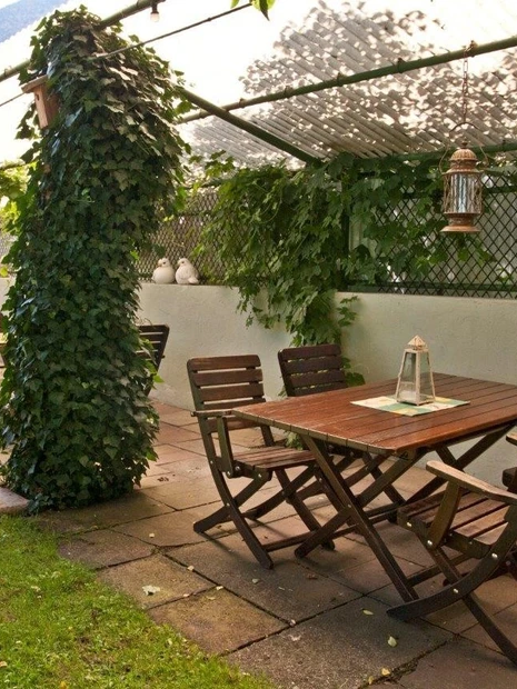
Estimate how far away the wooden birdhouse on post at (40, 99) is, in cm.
420.7
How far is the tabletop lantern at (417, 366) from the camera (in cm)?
355.7
